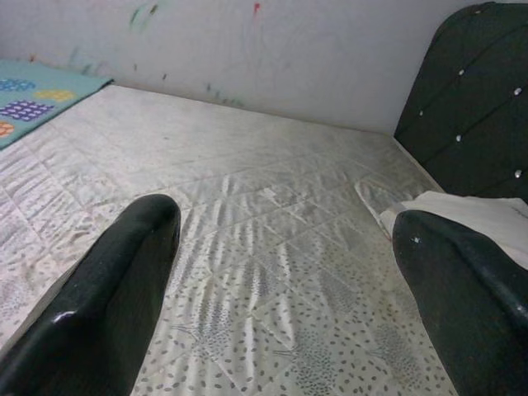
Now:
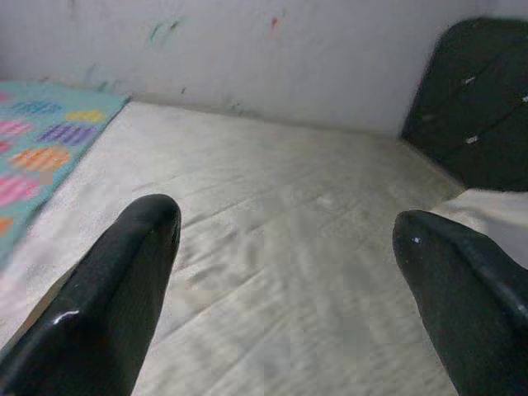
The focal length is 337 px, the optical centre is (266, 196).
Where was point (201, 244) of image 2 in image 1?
[104, 223]
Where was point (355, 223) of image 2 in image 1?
[293, 216]
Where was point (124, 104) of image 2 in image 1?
[102, 87]
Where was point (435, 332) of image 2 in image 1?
on the gripper
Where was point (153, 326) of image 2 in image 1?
on the gripper
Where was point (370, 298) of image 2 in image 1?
[267, 295]
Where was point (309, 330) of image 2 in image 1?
[174, 321]
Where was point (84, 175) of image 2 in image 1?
[20, 148]
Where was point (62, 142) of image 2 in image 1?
[15, 117]
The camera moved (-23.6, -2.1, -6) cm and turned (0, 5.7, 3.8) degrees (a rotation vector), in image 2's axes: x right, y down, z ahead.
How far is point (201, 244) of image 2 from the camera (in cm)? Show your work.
Same point in image 1: (104, 223)
Lens distortion: small
Without the rotation = (104, 223) rotated by (0, -5.7, -3.8) degrees = (63, 237)
Disparity in x = 63 - 201 = -138 px
Pixels from centre = 63 - 266 = -203 px
Depth = (focal length * move right - pixels from centre * move ahead) / disparity = (337 * (-23.6) - (-203) * (-6)) / (-138) = (-7953.2 - 1218) / (-138) = -9171.2 / (-138) = 66.5 cm
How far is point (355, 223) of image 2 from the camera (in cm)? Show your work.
Same point in image 1: (293, 216)
Lens distortion: small
Without the rotation = (293, 216) rotated by (0, -5.7, -3.8) degrees = (261, 215)
Disparity in x = 261 - 355 = -94 px
Pixels from centre = 261 - 266 = -5 px
Depth = (focal length * move right - pixels from centre * move ahead) / disparity = (337 * (-23.6) - (-5) * (-6)) / (-94) = (-7953.2 - 30) / (-94) = -7983.2 / (-94) = 84.9 cm
